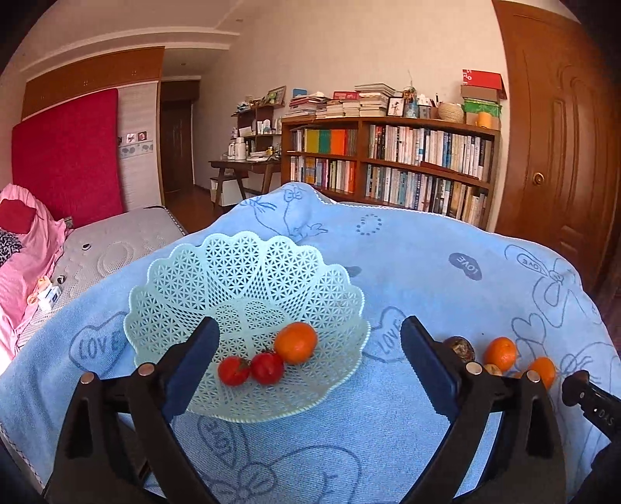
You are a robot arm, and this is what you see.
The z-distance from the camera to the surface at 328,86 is 160.2 centimeters.
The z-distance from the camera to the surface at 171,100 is 363.1 centimeters.
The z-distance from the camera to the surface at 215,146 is 365.0 centimeters.
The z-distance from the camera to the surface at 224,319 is 23.4 centimeters.
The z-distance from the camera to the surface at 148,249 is 115.5 centimeters.
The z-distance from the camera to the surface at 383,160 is 126.3 centimeters.
